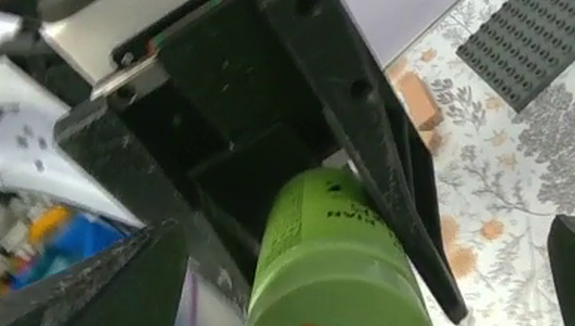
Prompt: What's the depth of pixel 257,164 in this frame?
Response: Its depth is about 9.5 inches.

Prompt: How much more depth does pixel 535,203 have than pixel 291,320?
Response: by 14.2 inches

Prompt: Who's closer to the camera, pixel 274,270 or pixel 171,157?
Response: Going with pixel 274,270.

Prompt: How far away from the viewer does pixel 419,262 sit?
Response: Looks like 8.1 inches.

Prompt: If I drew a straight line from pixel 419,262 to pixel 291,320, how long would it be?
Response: It comes to 2.7 inches.

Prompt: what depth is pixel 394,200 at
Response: Looks like 8.1 inches.

